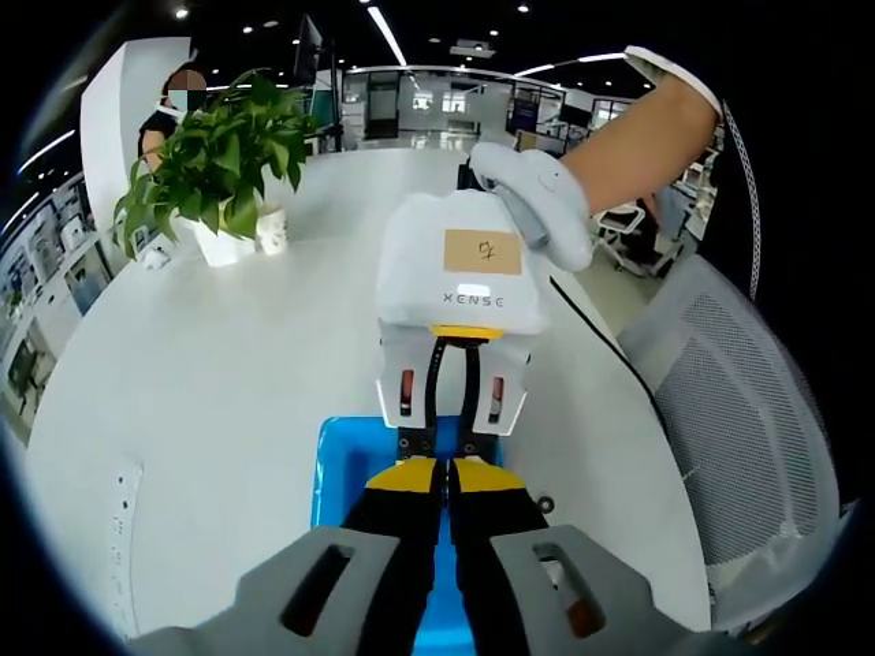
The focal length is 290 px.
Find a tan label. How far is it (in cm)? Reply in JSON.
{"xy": [472, 252], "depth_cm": 9.2}
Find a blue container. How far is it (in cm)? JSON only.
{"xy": [357, 444], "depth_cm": 20.7}
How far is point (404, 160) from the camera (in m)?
1.06
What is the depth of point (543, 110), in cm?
421.7
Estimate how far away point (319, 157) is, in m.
1.20
